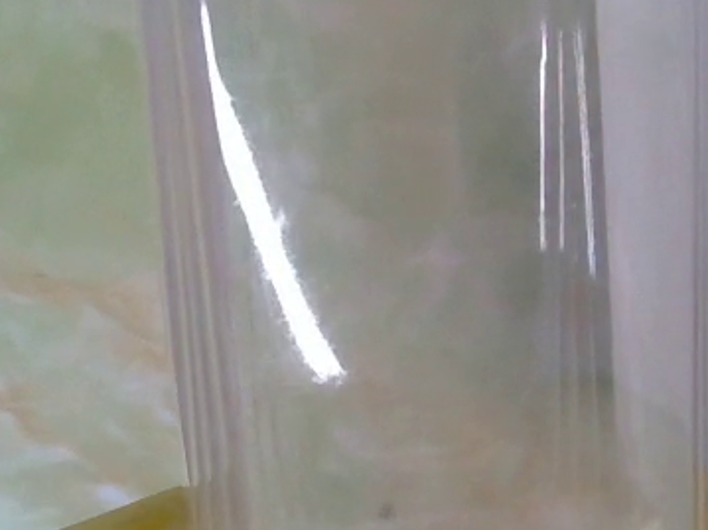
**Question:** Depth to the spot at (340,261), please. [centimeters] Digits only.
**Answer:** 21.1

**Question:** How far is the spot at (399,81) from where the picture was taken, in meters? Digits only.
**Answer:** 0.216

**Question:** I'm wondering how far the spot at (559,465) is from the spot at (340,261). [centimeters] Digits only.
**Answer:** 8.1

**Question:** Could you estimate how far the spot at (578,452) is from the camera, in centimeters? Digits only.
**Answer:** 20.7

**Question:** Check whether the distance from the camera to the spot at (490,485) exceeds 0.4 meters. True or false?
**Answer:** False

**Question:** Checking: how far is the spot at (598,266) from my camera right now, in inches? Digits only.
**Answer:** 8.3

